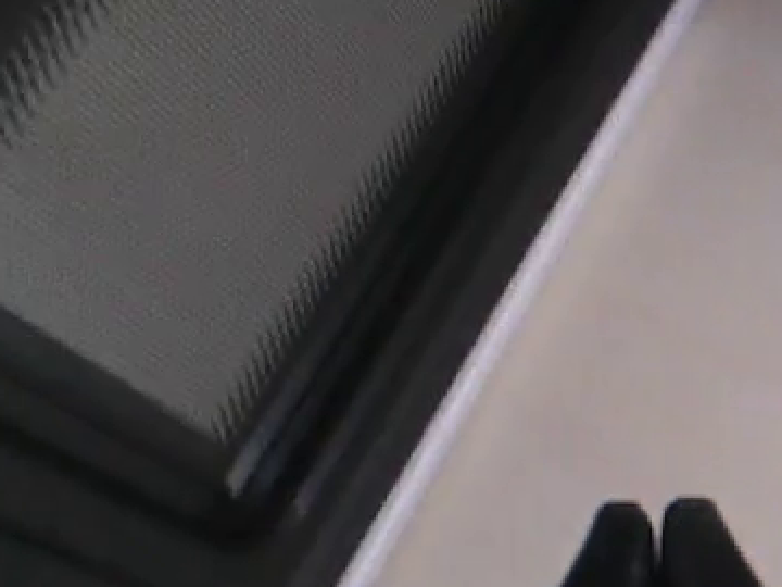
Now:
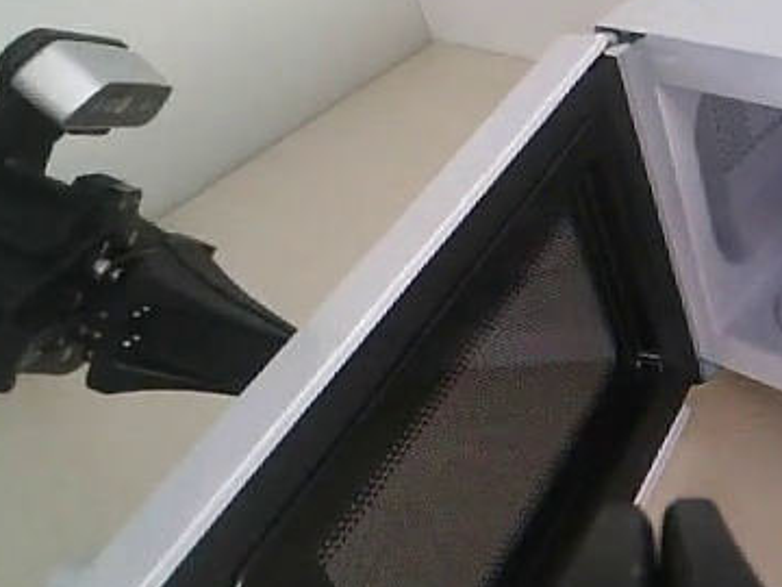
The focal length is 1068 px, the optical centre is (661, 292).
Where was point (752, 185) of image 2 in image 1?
out of view
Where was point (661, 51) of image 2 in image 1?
out of view
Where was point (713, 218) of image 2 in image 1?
out of view
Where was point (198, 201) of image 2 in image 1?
out of view
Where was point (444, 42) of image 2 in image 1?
out of view
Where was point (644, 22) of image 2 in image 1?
out of view
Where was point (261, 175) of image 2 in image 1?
out of view
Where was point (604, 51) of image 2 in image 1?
out of view
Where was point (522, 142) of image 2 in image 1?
out of view
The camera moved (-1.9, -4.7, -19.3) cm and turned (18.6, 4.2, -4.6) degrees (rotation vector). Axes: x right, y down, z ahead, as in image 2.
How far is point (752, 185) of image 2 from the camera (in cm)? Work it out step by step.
Match in image 1: out of view, so can't triangulate
Depth ≈ 64.7 cm
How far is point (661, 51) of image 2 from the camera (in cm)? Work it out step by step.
Match in image 1: out of view, so can't triangulate
Depth ≈ 50.7 cm
